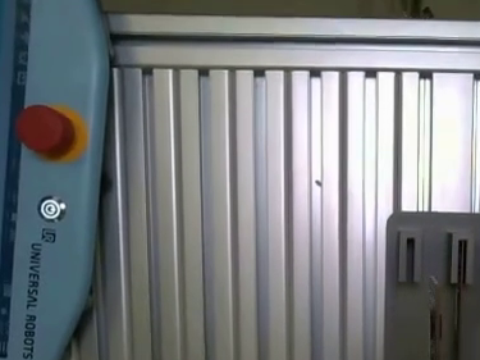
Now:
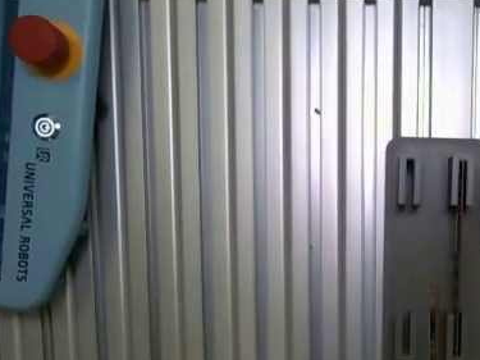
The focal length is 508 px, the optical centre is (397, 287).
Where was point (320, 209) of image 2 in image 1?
[322, 279]
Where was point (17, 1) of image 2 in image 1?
[23, 86]
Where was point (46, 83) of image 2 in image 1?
[52, 166]
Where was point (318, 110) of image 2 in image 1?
[319, 182]
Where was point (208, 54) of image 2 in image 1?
[210, 128]
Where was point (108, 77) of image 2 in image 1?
[112, 152]
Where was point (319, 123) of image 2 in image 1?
[320, 195]
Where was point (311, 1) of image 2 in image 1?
[313, 77]
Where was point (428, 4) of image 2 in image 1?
[428, 79]
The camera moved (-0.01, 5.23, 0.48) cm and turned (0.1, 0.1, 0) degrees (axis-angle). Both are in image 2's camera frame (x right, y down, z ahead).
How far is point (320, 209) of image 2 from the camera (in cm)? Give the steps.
Same point in image 1: (322, 279)
Lens distortion: small
With the camera's turn undone = (322, 279) rotated by (-0.1, -0.1, 0) degrees = (321, 280)
Parallax in y = 280 - 209 = 71 px
Pixels from centre = 280 - 287 = -7 px
Depth = (focal length * move down - pixels from centre * move ahead) / parallax = (508 * 5.23 - (-7) * 0.48) / 71 = (2656.84 - (-3.36)) / 71 = 2660.2 / 71 = 37.5 cm
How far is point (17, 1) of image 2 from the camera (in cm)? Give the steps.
Same point in image 1: (23, 86)
Lens distortion: too large to triangulate
Estimated depth ~ 31.8 cm
